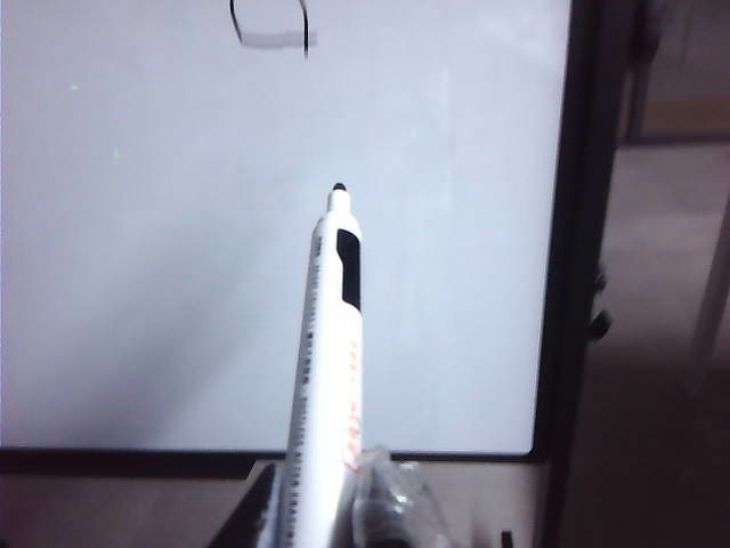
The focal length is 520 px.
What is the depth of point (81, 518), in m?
1.340
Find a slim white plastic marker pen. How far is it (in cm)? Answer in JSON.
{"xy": [317, 485], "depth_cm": 8.9}
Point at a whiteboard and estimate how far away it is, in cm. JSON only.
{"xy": [176, 153], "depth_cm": 41.2}
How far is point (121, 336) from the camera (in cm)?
52.2
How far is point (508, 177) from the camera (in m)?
0.399
